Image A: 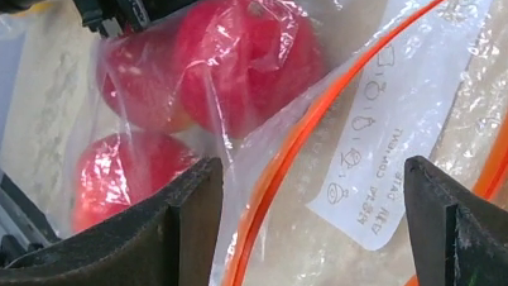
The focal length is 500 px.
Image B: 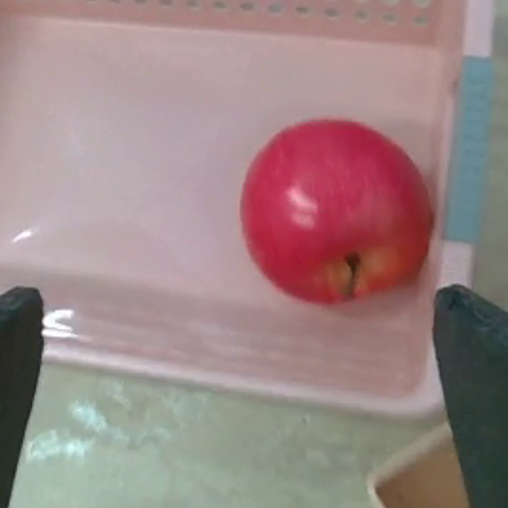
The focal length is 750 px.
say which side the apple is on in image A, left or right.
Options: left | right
left

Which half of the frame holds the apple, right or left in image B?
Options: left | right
right

